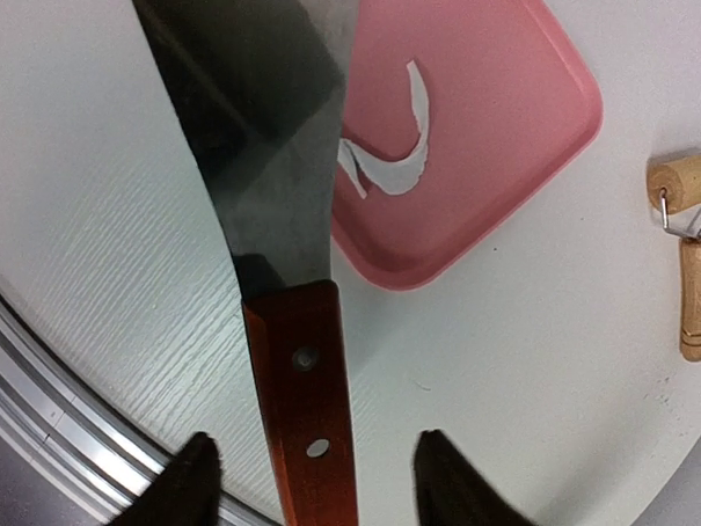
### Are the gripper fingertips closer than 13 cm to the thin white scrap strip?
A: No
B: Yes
A

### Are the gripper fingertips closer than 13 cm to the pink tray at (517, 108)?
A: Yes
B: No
B

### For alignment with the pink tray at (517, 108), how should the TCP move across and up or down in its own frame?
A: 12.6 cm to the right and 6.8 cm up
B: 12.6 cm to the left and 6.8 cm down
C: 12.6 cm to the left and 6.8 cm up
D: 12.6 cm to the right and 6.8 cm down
A

